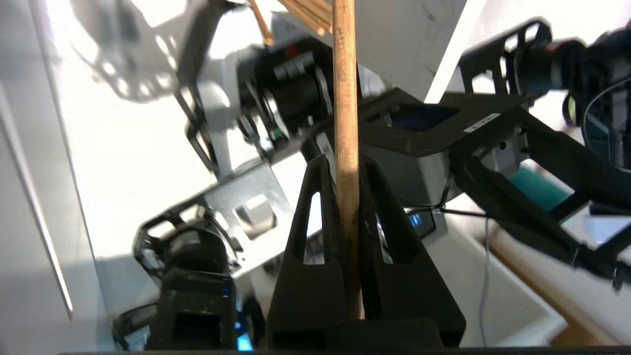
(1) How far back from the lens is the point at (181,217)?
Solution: It's about 46.7 centimeters away.
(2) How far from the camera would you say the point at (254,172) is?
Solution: Depth: 47.0 centimeters.
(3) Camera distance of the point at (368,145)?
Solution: It's 35.6 centimeters away.
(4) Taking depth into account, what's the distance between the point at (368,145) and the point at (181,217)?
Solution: My estimate is 29.2 centimeters.
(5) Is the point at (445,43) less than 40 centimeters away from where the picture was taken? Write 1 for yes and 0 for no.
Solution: 1
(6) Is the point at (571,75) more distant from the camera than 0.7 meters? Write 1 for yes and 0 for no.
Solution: 0
